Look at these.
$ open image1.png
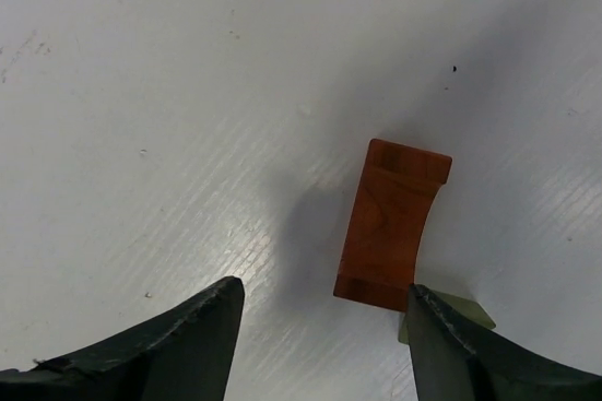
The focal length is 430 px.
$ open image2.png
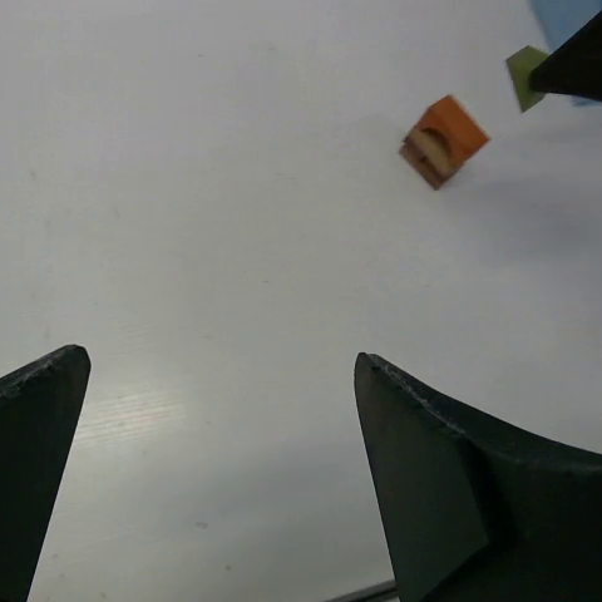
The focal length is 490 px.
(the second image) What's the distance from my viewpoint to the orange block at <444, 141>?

0.472m.

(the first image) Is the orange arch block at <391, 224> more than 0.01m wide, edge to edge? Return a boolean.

True

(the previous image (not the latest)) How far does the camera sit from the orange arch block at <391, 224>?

0.167m.

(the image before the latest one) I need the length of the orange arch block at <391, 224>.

0.061m.

